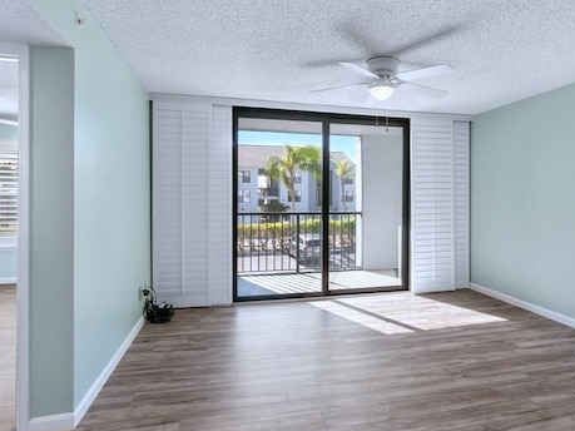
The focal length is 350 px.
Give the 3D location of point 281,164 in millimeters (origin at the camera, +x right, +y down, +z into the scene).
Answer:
(-75, -746, 5170)

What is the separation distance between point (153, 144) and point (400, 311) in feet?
11.2

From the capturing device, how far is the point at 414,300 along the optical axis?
177 inches

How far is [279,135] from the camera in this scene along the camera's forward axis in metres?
4.95

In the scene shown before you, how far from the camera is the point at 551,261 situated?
12.0 ft

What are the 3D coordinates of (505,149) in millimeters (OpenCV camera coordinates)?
(2727, -823, 4228)

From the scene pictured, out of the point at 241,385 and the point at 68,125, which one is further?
the point at 241,385

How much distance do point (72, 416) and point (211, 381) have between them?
2.70 ft

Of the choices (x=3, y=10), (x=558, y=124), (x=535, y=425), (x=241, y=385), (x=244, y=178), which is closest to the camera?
(x=3, y=10)

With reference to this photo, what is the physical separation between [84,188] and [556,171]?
4.28m

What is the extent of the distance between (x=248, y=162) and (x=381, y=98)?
2299 millimetres

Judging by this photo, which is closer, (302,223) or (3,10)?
(3,10)

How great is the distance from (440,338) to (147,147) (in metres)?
3.57

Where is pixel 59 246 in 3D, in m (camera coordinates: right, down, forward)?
(-1.23, 0.16, 2.02)

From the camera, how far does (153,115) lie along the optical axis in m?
4.09

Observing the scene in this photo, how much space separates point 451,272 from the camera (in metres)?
4.86

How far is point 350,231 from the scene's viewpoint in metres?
5.93

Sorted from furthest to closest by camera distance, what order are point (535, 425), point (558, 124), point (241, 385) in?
1. point (558, 124)
2. point (241, 385)
3. point (535, 425)

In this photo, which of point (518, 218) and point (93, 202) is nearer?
point (93, 202)

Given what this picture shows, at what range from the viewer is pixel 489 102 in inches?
161

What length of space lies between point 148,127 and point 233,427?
3.19 metres

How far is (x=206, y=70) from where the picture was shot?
10.6 feet

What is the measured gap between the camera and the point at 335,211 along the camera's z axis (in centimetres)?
550
